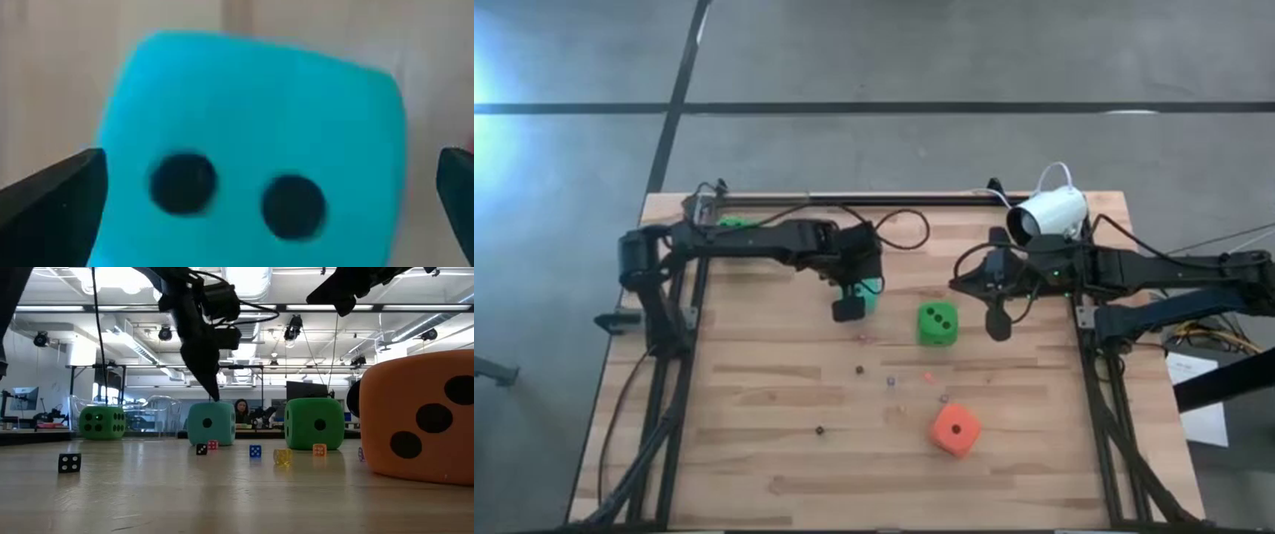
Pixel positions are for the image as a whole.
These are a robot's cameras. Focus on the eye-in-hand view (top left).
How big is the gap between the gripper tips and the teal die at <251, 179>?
0.7cm
